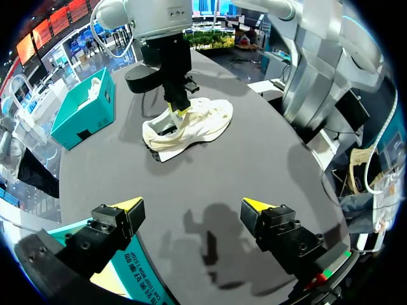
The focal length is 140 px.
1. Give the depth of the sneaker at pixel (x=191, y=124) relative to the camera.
32.9 cm
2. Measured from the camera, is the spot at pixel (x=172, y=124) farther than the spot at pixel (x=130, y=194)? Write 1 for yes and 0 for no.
1
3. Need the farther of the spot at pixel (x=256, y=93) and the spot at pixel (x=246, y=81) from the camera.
the spot at pixel (x=246, y=81)
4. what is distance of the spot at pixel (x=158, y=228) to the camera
28.5 cm
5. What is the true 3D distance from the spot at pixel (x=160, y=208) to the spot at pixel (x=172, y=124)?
23.5 cm
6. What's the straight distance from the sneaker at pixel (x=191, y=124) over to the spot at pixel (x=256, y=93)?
37.5 cm
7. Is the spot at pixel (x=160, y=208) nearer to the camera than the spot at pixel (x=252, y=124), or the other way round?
the spot at pixel (x=160, y=208)
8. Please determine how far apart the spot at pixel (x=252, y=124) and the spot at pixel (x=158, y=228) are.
42.3 cm
